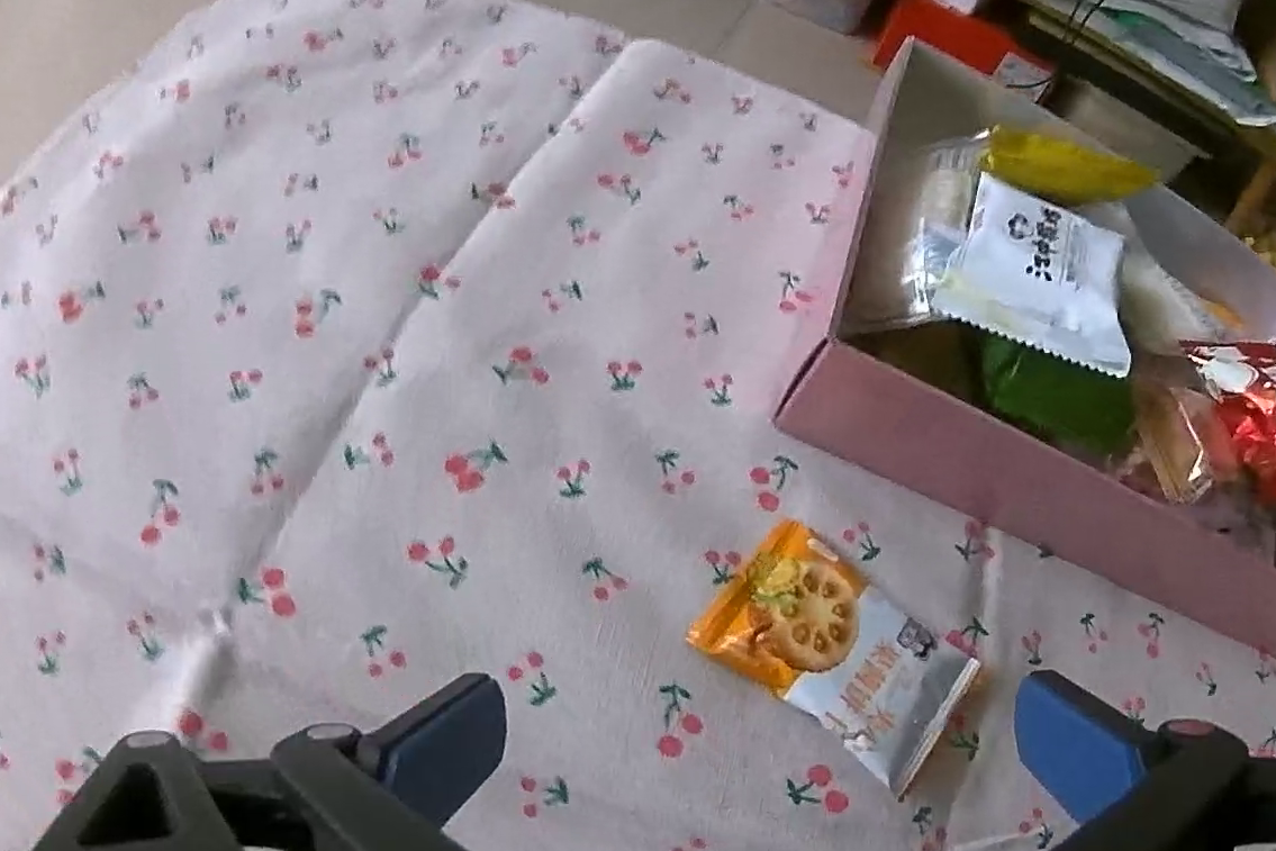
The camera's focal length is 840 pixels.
Question: In this photo, with respect to the cherry-print cloth at 363,360, does the yellow packet at 801,624 appear left or right?
Answer: right

Question: hey, quick one: which side does the white packet at 1032,273 need to scoot toward to be centred horizontally in the picture?
Answer: left

Question: left or right: which way should the pink box at 851,406 move to be centred horizontally in the shot?
Answer: left

Question: For moving the cherry-print cloth at 363,360 to the yellow packet at 801,624, state the direction in the image: up or down.
Answer: down

Question: Relative to where the white packet at 1032,273 is in the frame, is the pink box at 851,406 up or down?
Answer: down

